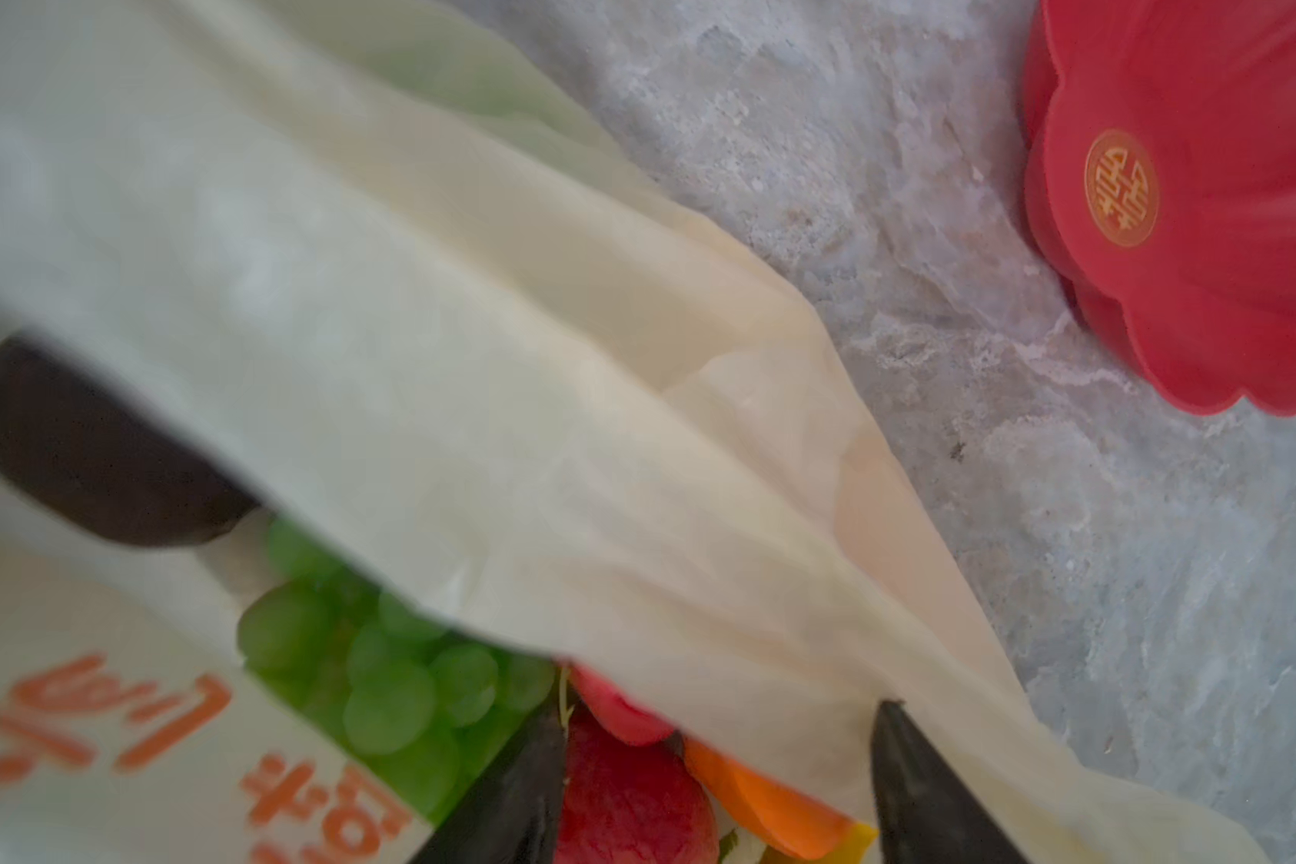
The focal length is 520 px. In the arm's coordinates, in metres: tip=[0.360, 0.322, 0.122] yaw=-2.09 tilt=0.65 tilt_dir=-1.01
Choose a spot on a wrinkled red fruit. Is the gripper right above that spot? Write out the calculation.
Wrinkled red fruit: pixel (635, 808)
Where the gripper would land: (617, 601)
Offset right in the image ≈ 0.000 m
Offset up in the image ≈ -0.050 m
Image right, in the arm's axes = (cos(yaw), sin(yaw)) = (cos(-2.09), sin(-2.09)) = (-0.496, -0.868)
Image up, in the arm's axes = (-sin(yaw), cos(yaw)) = (0.868, -0.496)
Move = offset right · image right + offset up · image up = 0.000 · (-0.496, -0.868) + (-0.050) · (0.868, -0.496) = (-0.043, 0.025) m
Target = tip + move = (0.360, 0.322) + (-0.043, 0.025) = (0.317, 0.347) m
Length of the move = √((-0.043)² + 0.025²) = 0.050 m
Lined up (within 0.02 m)? 0.050 ≥ 0.02, so no
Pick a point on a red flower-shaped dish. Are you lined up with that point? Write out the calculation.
Red flower-shaped dish: pixel (1193, 84)
Where the gripper would land: (617, 601)
Offset right in the image ≈ 0.314 m
Offset up in the image ≈ 0.255 m
Image right, in the arm's axes = (cos(yaw), sin(yaw)) = (cos(-2.09), sin(-2.09)) = (-0.496, -0.868)
Image up, in the arm's axes = (-sin(yaw), cos(yaw)) = (0.868, -0.496)
Move = offset right · image right + offset up · image up = 0.314 · (-0.496, -0.868) + 0.255 · (0.868, -0.496) = (0.066, -0.399) m
Target = tip + move = (0.360, 0.322) + (0.066, -0.399) = (0.426, -0.077) m
Length of the move = √(0.066² + (-0.399)²) = 0.404 m
Lined up (within 0.02 m)? 0.404 ≥ 0.02, so no
